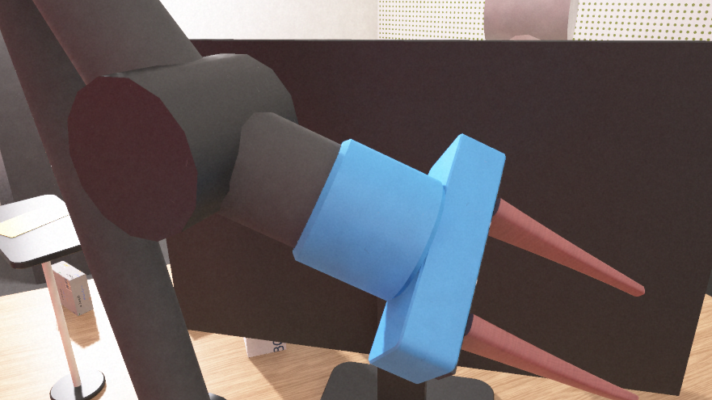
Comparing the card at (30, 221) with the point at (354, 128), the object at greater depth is the card at (30, 221).
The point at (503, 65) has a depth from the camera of 50 centimeters.
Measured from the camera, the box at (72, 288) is 89 centimeters away.
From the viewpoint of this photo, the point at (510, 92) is 50 centimeters away.
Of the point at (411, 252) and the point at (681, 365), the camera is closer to the point at (411, 252).
